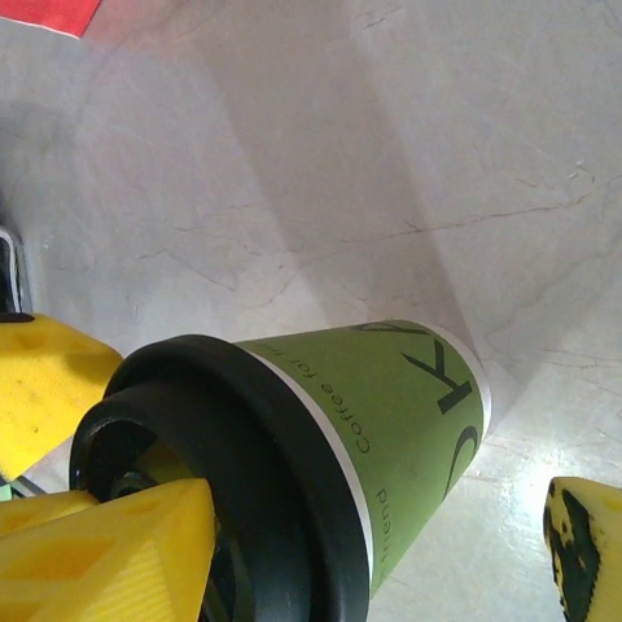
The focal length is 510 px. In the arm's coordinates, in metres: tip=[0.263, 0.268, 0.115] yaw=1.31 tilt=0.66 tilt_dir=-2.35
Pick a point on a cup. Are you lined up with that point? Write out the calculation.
Cup: pixel (390, 415)
Spot straight below the gripper: (543, 374)
Error right in the picture ≈ -0.017 m
Error up in the picture ≈ 0.005 m (as if seen from straight overhead; perspective puts the point's pixel below the landing spot)
Picture right, in the arm's axes = (cos(yaw), sin(yaw)) = (cos(1.31), sin(1.31)) = (0.258, 0.966)
Picture up, in the arm's axes = (-sin(yaw), cos(yaw)) = (-0.966, 0.258)
Move = error right × picture right + error up × picture up = -0.017 × (0.258, 0.966) + 0.005 × (-0.966, 0.258) = (-0.009, -0.015) m
Target = tip + move = (0.263, 0.268) + (-0.009, -0.015) = (0.254, 0.253) m
Distance to move = √((-0.009)² + (-0.015)²) = 0.017 m
Lined up (within 0.02 m)? 0.017 < 0.02, so yes
